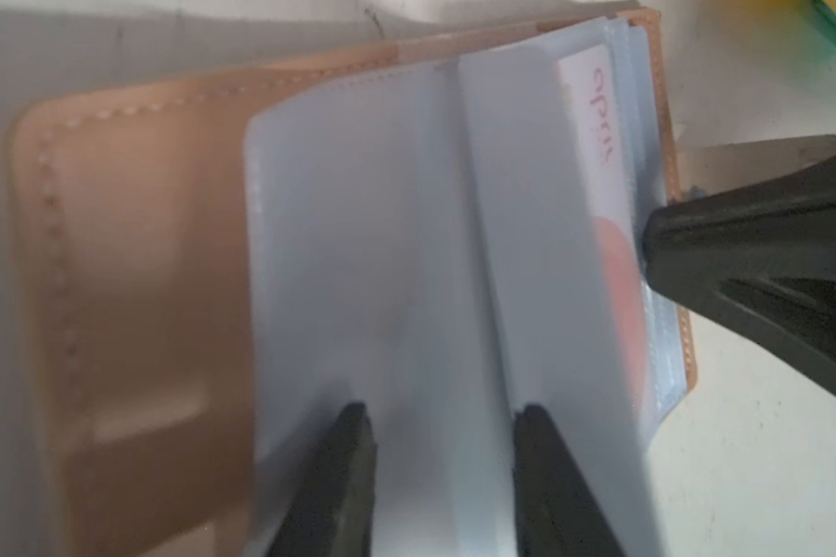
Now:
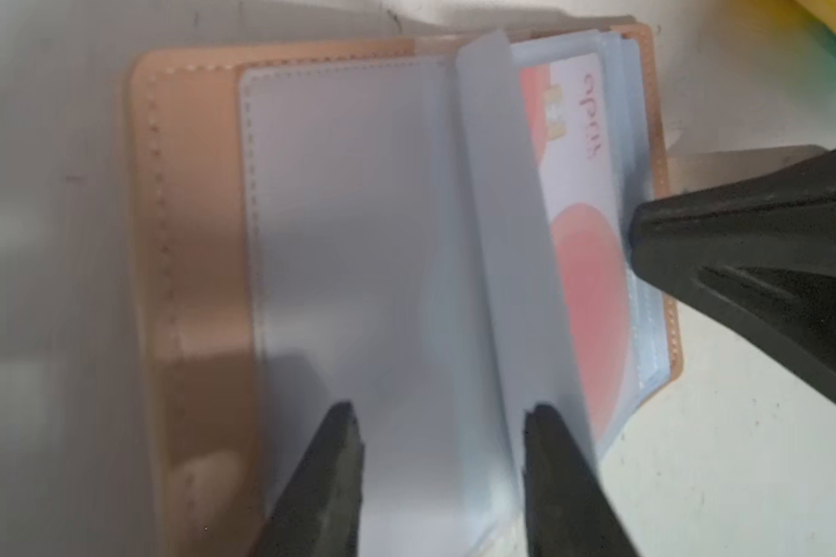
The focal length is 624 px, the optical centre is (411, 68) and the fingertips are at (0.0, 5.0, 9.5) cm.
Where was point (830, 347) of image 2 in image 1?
out of view
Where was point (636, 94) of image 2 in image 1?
[646, 88]
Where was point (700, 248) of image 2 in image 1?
[727, 258]
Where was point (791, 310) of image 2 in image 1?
[822, 320]
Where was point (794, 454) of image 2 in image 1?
[794, 450]
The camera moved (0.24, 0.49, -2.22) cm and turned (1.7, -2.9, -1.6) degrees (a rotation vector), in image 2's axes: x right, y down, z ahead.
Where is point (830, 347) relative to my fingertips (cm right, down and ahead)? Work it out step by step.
Same point in image 1: out of view, so can't triangulate
Depth by eye ~ 16.4 cm
Right of the camera ~ 11.0 cm
Down from the camera ~ 6.8 cm
Offset = (right, down, depth) - fingertips = (11.0, 6.8, 16.4) - (0.0, 5.0, 9.5) = (11.0, 1.8, 6.9) cm
Between the fingers? no
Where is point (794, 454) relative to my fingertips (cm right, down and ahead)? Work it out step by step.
Same point in image 1: (794, 450)
Lens distortion: small
With the camera's turn undone = (794, 450) rotated by (-1.7, 2.9, 1.6) degrees = (835, 501)
Shift in y = 501 - 454 = 47 px
Pixels from centre = 501 - 68 = 433 px
Depth = (focal length * move down - pixels from centre * move ahead) / shift = (624 * 0.49 - 433 * (-2.22)) / 47 = (305.76 - (-961.26)) / 47 = 1267.02 / 47 = 27.0 cm
Right of the camera ~ 16.5 cm
Down from the camera ~ 15.6 cm
Offset = (right, down, depth) - fingertips = (16.5, 15.6, 27.0) - (0.0, 5.0, 9.5) = (16.5, 10.6, 17.5) cm
Between the fingers? no
